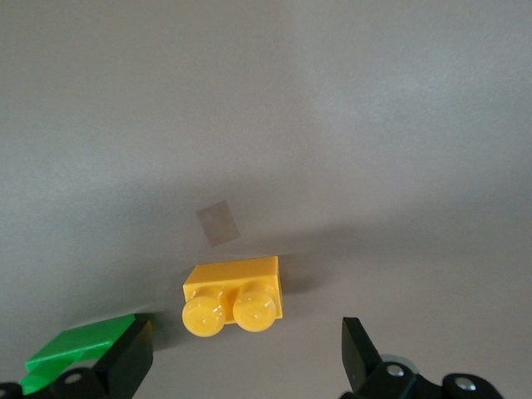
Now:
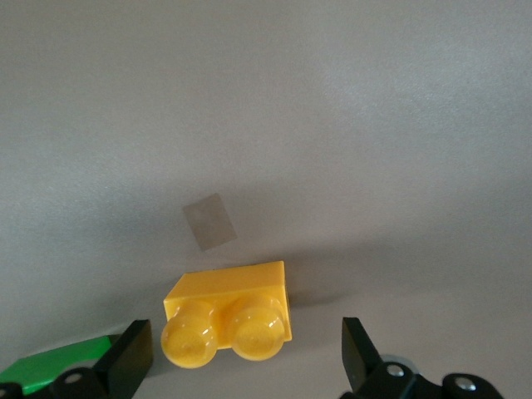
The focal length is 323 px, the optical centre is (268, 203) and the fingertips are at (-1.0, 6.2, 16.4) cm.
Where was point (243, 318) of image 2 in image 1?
[244, 299]
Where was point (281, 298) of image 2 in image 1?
[274, 285]
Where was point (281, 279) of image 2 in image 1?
[275, 270]
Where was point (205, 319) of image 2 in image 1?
[216, 300]
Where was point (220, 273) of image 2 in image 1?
[226, 265]
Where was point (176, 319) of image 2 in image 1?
[193, 300]
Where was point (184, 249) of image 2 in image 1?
[197, 245]
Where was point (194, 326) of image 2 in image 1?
[207, 305]
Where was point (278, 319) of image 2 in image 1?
[272, 301]
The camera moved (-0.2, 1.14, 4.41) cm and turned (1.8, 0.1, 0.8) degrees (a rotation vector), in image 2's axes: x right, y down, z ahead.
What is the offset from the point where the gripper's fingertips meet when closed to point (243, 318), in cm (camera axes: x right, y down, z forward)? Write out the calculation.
In image 1: (244, 299)
Lens distortion: small
Corrected for the turn = (244, 299) rotated by (-1.8, -0.1, -0.8) degrees = (245, 310)
Shift in y = 310 − 318 = -8 px, too small to triangulate
Depth ≈ 14.7 cm
Right of the camera = (x − centre x) × depth ÷ focal length = (243 − 268) × 14.7 ÷ 323 = -1.1 cm
Down from the camera = (y − centre y) × depth ÷ focal length = (318 − 203) × 14.7 ÷ 323 = 5.2 cm
From the fingertips = (right, down, depth) − fingertips = (-1.1, 5.2, 14.7) − (-1.0, 6.2, 16.4) = (-0.1, -1.0, -1.7) cm
Between the fingers? maybe
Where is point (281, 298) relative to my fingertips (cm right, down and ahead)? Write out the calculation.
In image 1: (274, 285)
Lens distortion: small
Corrected for the turn = (274, 285) rotated by (-1.8, -0.1, -0.8) degrees = (275, 296)
Shift in x = 275 − 281 = -6 px, too small to triangulate
Depth ≈ 16.2 cm
Right of the camera = (x − centre x) × depth ÷ focal length = (281 − 268) × 16.2 ÷ 323 = 0.7 cm
Down from the camera = (y − centre y) × depth ÷ focal length = (298 − 203) × 16.2 ÷ 323 = 4.8 cm
From the fingertips = (right, down, depth) − fingertips = (0.7, 4.8, 16.2) − (-1.0, 6.2, 16.4) = (1.7, -1.4, -0.2) cm
Between the fingers? maybe
